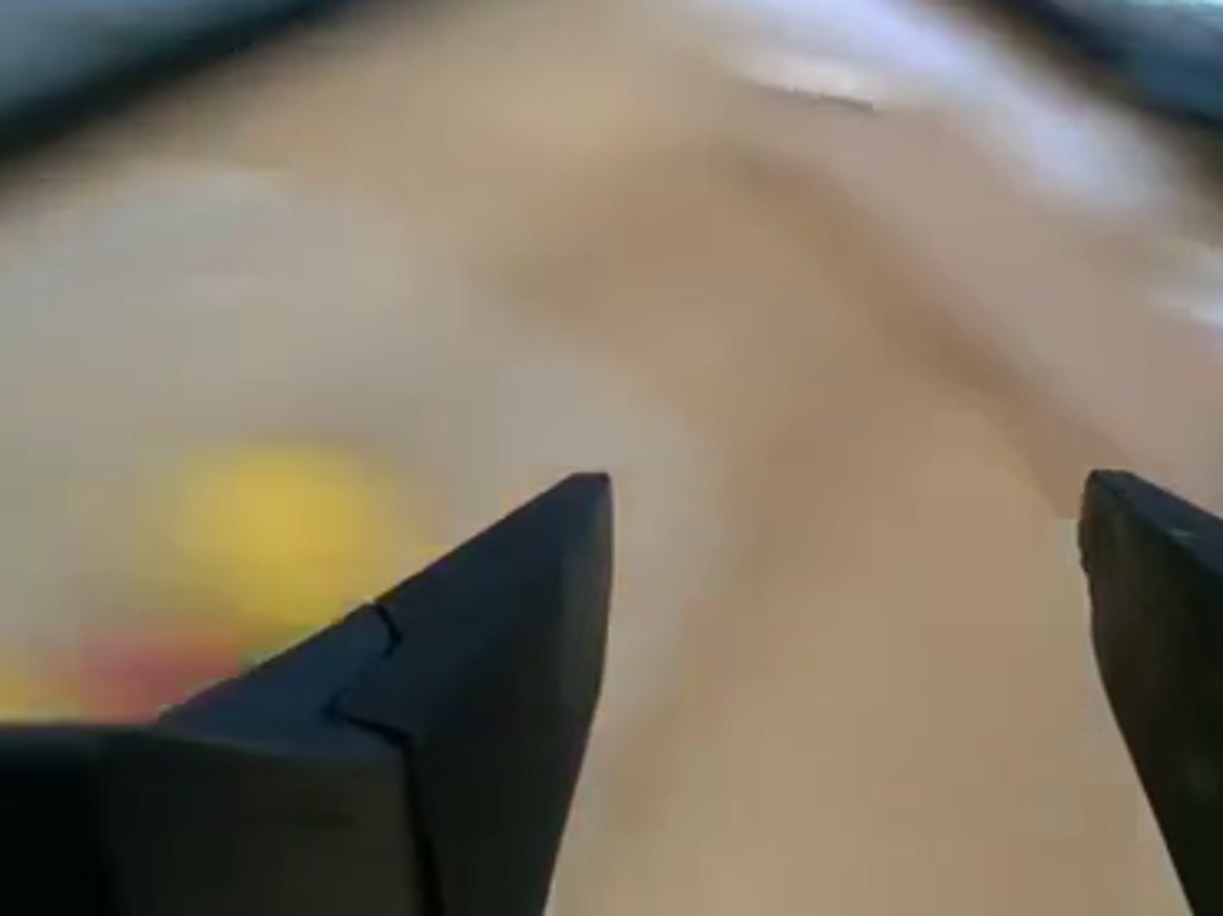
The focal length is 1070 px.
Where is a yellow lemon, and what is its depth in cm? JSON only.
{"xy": [299, 524], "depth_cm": 25.7}
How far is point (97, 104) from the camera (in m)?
0.30
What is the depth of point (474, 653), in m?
0.07
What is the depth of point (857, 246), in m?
0.42
